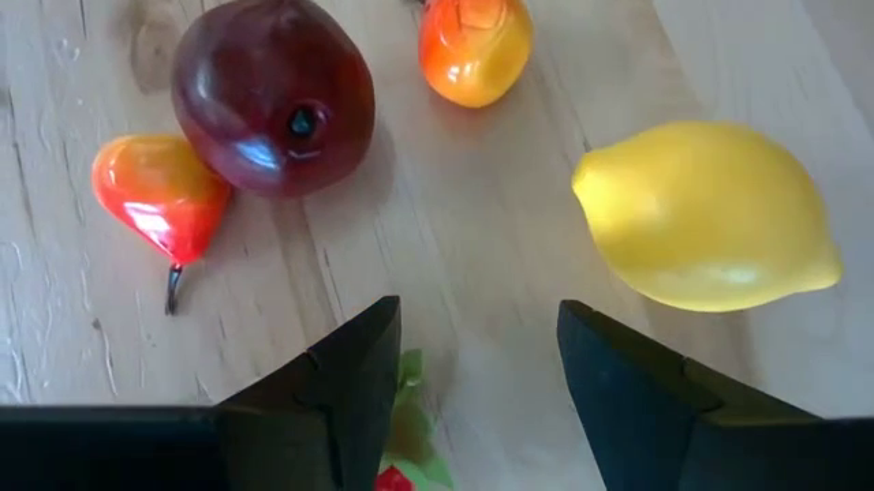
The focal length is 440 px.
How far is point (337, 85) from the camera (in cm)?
9.9
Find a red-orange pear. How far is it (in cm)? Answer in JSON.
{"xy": [161, 191], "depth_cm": 11.0}
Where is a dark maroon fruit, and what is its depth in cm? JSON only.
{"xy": [273, 94], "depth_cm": 9.4}
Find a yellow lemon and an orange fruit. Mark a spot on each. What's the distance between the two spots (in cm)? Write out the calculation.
Yellow lemon: pixel (703, 216), depth: about 9.2 cm
Orange fruit: pixel (475, 49), depth: about 11.2 cm
Offset across the image: about 6.4 cm
Depth offset = 11.2 - 9.2 = 2.0 cm
Total distance = sqrt(offset across the image^2 + depth offset^2) = sqrt(6.4^2 + 2.0^2) = 6.7 cm
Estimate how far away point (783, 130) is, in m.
0.13
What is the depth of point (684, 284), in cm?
9.9
